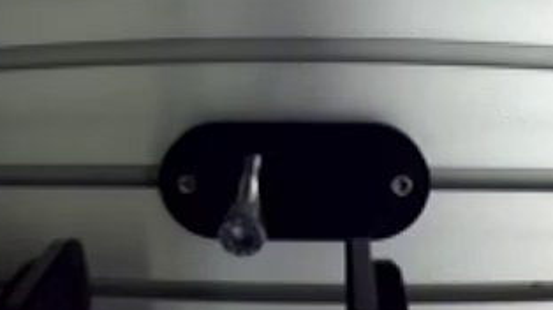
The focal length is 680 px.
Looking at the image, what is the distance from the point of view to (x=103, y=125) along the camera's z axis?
0.268 meters

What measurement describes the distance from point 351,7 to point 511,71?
6.7 centimetres

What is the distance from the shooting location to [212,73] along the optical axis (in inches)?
10.26

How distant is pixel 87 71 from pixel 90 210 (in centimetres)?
5.8

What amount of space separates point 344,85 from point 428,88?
0.033 meters

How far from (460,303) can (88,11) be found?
19.5cm

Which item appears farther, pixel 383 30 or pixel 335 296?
pixel 335 296

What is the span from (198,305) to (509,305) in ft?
0.440

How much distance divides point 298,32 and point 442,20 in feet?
0.181

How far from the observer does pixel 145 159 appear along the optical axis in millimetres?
270

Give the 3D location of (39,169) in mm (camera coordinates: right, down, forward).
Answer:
(-102, 6, 279)

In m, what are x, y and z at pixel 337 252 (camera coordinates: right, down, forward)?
(0.025, 0.040, 0.272)

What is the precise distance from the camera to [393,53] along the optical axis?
0.844 ft

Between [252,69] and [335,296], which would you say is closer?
[252,69]

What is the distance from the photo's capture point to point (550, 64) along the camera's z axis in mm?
253

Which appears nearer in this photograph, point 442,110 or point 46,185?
point 442,110

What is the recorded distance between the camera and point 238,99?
0.262 m

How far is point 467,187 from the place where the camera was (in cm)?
26.6

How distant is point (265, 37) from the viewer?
0.255m

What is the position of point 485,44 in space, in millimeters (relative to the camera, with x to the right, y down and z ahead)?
(81, -44, 254)

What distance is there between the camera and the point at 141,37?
25.9cm
